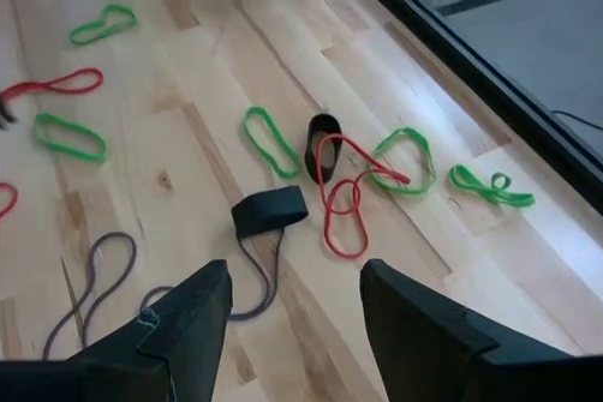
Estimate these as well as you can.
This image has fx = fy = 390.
Q: Is the black frame rail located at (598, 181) left or right of the gripper, and by how much?
A: Right 22.8 centimeters.
Q: What advance is still needed to bring the fingertips level with the black frame rail?
A: 17.0 centimeters.
